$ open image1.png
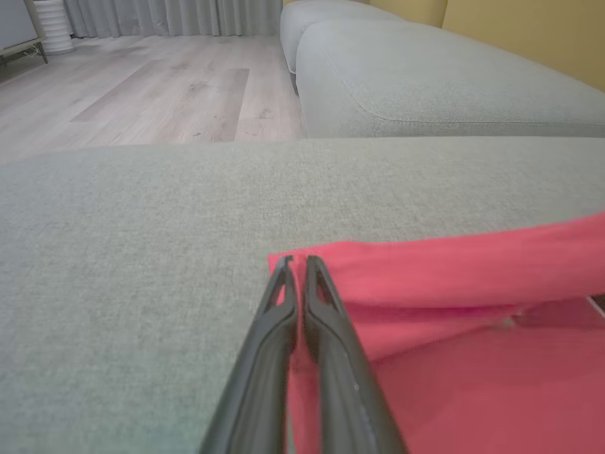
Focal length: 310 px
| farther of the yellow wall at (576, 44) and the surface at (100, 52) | the surface at (100, 52) |
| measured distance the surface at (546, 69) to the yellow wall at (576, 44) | 14.8cm |
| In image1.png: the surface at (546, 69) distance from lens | 67.2cm |
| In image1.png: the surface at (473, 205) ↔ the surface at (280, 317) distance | 17.8cm |
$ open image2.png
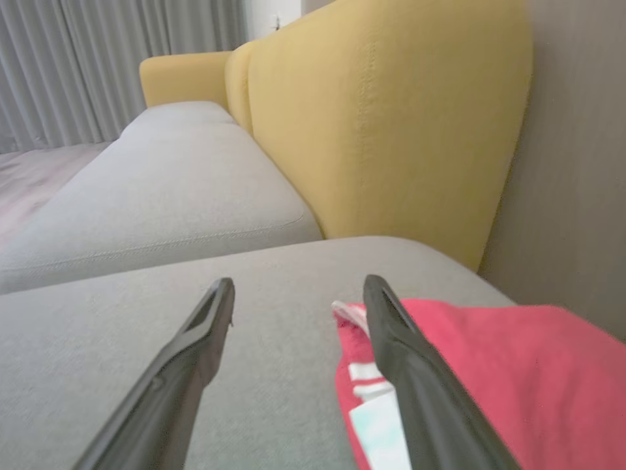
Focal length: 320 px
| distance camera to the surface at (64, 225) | 52.1cm |
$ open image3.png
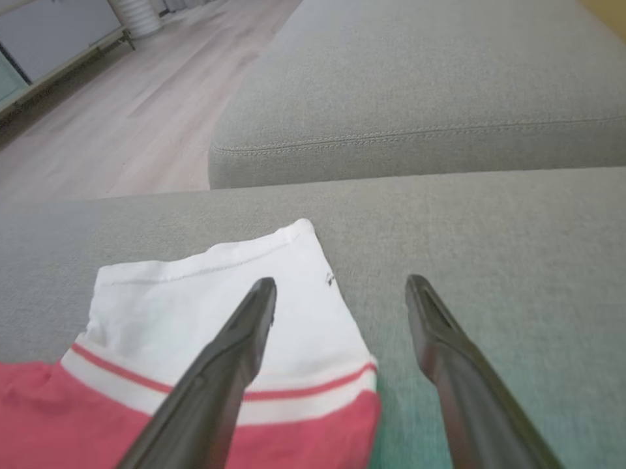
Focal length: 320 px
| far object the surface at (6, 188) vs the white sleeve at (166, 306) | the surface at (6, 188) |
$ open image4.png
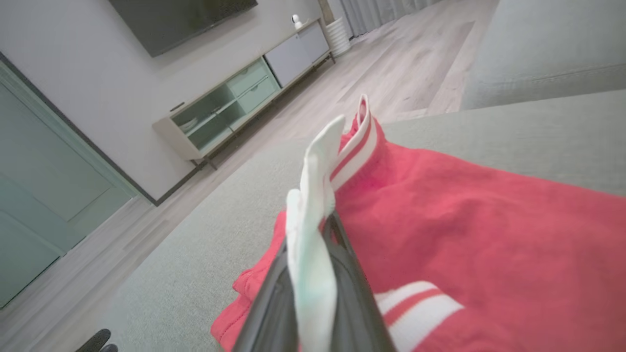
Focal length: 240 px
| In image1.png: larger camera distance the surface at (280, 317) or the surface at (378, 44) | the surface at (378, 44) |
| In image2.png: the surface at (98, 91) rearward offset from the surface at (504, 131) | 238.2cm |
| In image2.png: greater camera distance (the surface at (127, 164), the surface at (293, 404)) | the surface at (127, 164) |
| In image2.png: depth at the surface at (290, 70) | 72.6cm |
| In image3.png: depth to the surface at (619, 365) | 11.2cm |
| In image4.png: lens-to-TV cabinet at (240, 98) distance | 200.1cm |
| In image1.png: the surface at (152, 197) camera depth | 21.5cm |
